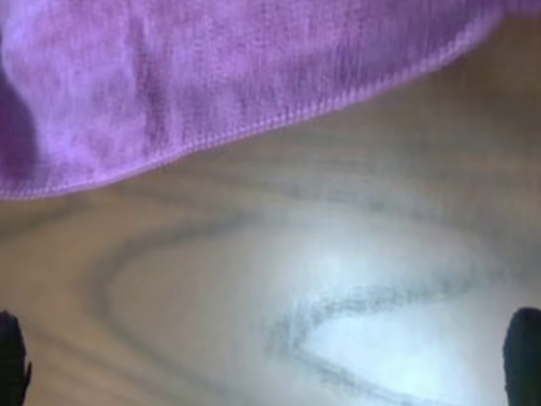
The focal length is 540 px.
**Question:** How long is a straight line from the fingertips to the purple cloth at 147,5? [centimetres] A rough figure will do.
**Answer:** 15 centimetres

